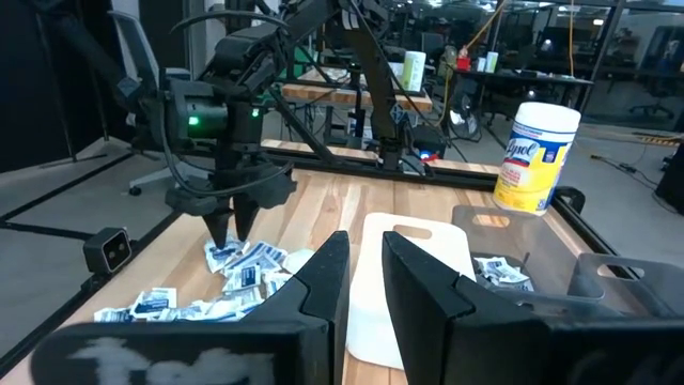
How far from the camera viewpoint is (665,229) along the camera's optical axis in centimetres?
247.9

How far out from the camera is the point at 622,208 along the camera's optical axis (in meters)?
2.73

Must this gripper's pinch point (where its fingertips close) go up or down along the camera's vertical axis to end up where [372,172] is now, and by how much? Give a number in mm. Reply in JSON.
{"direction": "up", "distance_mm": 62}

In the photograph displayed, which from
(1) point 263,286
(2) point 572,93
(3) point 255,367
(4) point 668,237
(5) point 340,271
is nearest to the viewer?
(3) point 255,367

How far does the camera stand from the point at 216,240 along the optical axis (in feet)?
1.60

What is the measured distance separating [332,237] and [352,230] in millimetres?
520

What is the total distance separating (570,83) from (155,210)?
390.1 centimetres

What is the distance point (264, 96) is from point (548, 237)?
45.4 centimetres

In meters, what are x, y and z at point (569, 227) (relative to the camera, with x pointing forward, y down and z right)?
(0.684, 0.073, 0.455)

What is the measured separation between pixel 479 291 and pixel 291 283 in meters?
0.04

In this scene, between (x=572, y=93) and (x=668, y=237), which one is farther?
(x=572, y=93)

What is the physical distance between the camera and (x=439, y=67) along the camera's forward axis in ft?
13.13

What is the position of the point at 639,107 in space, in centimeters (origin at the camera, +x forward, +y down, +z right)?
(444.5, -108.2, 388.1)

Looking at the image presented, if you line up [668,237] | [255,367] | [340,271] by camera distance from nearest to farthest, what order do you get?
[255,367], [340,271], [668,237]

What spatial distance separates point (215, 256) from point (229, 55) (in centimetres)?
28.6

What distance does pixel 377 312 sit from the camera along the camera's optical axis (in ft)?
1.23

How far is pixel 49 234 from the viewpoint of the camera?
6.412 ft

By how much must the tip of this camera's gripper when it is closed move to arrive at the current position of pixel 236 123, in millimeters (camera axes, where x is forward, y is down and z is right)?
(308, -100, -136)

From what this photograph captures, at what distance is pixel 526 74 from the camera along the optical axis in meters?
3.54

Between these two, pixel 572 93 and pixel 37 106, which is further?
pixel 572 93

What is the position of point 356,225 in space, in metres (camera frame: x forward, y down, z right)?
(0.635, 0.063, 0.028)

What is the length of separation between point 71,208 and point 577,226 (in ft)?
8.84

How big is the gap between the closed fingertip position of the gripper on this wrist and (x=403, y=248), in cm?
1.7

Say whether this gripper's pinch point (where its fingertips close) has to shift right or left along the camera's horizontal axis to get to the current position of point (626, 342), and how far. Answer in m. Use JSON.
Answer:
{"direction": "right", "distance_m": 0.019}

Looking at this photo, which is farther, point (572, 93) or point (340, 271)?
point (572, 93)

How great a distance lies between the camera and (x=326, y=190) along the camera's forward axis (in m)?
0.75

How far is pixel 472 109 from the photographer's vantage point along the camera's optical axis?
12.286 ft
